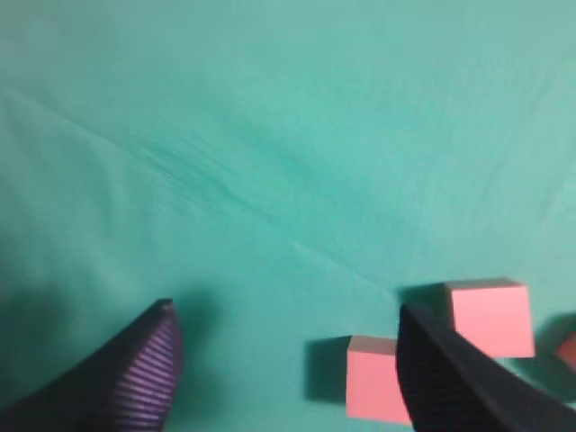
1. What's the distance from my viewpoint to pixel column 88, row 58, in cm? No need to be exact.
29 cm.
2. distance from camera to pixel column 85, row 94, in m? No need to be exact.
0.28 m.
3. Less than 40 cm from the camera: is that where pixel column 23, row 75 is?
Yes.
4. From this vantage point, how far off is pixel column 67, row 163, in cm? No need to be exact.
29 cm.
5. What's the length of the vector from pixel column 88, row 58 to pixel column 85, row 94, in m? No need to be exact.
0.02 m.
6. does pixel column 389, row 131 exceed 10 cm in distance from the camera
Yes.
